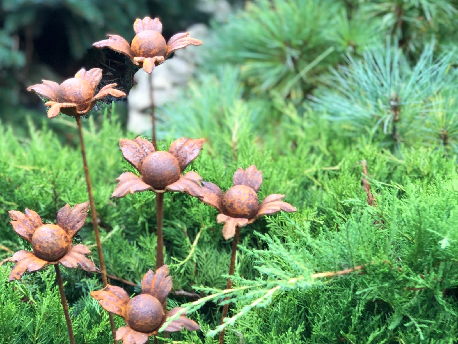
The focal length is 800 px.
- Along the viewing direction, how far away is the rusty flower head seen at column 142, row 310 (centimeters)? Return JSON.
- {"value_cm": 87}
